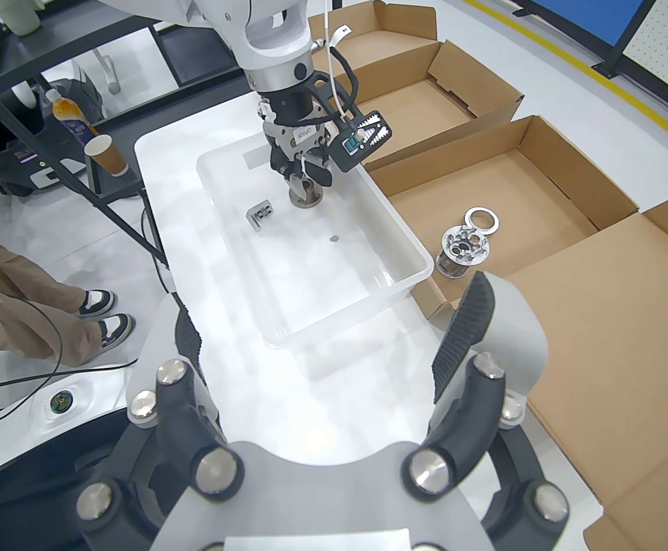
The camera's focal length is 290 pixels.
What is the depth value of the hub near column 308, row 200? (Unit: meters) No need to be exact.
~0.44 meters
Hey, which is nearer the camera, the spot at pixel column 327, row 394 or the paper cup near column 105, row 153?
the spot at pixel column 327, row 394
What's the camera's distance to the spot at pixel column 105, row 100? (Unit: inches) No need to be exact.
~69 inches
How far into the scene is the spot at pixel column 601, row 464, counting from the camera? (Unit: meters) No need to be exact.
~0.22 meters
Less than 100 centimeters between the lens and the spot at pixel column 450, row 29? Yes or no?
no
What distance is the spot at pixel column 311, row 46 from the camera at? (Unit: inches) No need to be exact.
~11 inches
